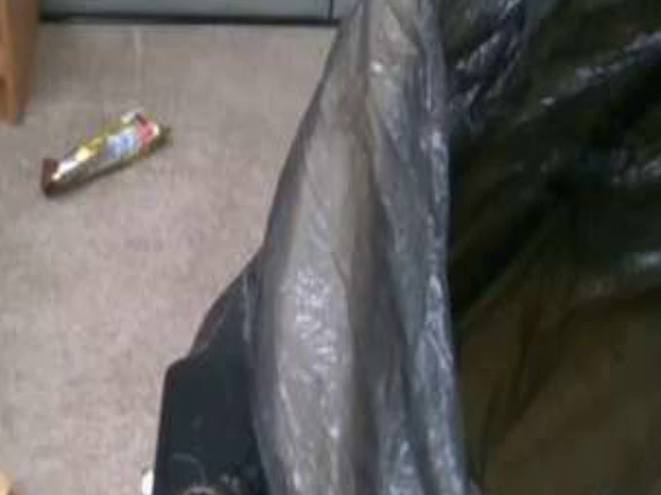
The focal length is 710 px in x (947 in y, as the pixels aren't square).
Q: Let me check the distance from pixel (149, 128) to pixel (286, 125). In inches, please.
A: 8.2 inches
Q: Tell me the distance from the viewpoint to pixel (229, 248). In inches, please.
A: 34.0 inches
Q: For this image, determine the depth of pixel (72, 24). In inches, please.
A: 47.9 inches
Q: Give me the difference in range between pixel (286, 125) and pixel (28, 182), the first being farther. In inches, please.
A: 7.7 inches
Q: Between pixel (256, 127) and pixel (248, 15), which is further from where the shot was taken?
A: pixel (248, 15)
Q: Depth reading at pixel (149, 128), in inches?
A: 38.8 inches
